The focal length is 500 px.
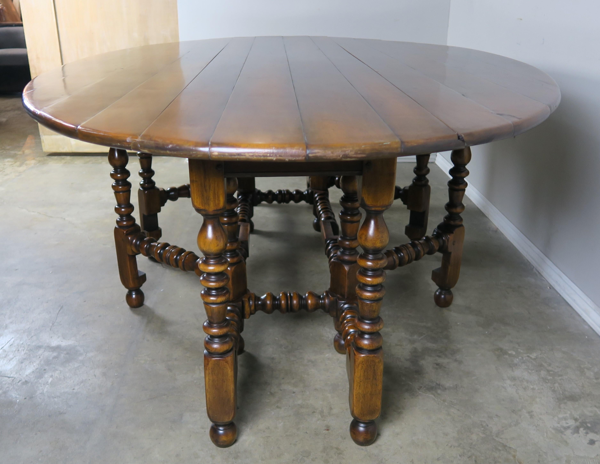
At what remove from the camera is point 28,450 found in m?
1.13

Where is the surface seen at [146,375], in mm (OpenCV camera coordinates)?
(-419, 391, 1379)

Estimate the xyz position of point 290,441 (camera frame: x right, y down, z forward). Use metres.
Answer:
(-0.02, 0.48, 1.16)

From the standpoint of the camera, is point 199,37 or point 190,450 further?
point 199,37

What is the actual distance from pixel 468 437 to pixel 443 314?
55cm

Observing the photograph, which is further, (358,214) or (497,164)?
(497,164)

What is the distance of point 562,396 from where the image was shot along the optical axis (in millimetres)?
1291

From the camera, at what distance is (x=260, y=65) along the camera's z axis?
1421mm

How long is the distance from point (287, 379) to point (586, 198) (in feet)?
3.72

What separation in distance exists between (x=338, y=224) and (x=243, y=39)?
0.91 metres

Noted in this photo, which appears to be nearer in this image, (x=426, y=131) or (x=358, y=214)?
(x=426, y=131)

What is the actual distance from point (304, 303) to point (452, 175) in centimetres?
63

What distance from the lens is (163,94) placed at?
1051mm

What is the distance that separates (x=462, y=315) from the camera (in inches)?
65.2

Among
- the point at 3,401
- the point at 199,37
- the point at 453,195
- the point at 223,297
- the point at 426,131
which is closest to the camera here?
the point at 426,131

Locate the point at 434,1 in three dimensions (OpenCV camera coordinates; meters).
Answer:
(0.81, -1.39, 3.04)

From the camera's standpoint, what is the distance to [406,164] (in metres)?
3.30

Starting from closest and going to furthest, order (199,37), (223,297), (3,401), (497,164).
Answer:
1. (223,297)
2. (3,401)
3. (497,164)
4. (199,37)

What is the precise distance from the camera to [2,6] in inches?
230

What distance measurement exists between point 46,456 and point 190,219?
1.40m

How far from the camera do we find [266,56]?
1.62 metres

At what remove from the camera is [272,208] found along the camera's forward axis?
2.57 meters

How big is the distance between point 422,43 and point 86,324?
157 cm
